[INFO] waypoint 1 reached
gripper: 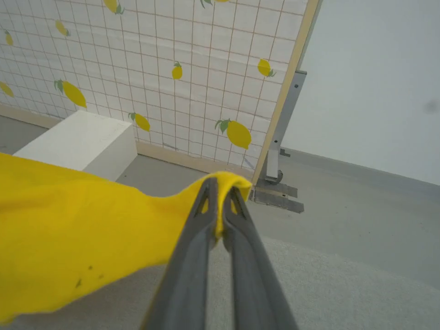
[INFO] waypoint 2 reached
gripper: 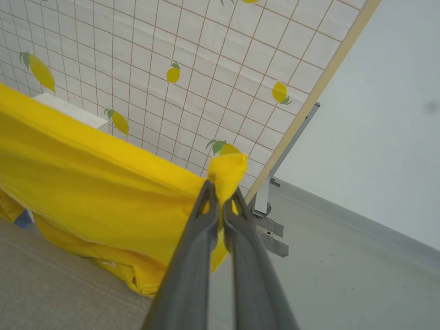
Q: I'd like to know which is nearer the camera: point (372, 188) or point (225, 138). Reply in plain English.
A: Point (225, 138), by the look of it.
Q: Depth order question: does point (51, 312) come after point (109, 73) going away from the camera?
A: nope
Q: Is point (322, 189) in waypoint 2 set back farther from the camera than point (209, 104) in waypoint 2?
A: yep
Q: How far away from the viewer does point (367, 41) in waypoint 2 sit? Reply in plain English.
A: 504mm or so.
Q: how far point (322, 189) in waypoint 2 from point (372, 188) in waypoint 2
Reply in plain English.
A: My estimate is 149mm.
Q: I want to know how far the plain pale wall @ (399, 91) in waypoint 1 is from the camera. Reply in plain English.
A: The depth is 664mm.
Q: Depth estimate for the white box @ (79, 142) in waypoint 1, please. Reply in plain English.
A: Estimated at 685mm.
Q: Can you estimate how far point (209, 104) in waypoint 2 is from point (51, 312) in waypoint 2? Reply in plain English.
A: About 445mm apart.
